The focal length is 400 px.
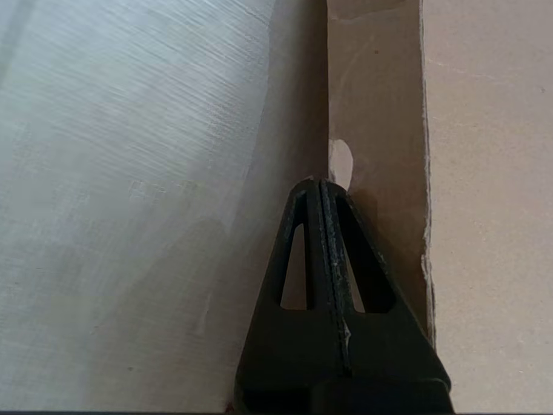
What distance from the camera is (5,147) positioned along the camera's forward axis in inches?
6.44

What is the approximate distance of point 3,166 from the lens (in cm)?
16.2

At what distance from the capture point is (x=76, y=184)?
166mm

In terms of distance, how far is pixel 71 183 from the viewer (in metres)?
0.17

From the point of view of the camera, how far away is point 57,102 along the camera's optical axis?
0.17 meters

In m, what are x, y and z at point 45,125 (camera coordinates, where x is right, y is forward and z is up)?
(-0.099, 0.170, 0.035)

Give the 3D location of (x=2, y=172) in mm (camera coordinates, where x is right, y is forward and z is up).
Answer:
(-111, 161, 14)

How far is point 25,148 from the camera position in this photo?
16.5 cm

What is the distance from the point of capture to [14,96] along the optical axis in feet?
0.55

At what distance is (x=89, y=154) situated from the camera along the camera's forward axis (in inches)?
6.61

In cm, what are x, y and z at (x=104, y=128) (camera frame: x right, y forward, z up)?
(-7.2, 16.7, 3.3)

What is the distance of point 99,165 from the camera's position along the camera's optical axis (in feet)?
0.55
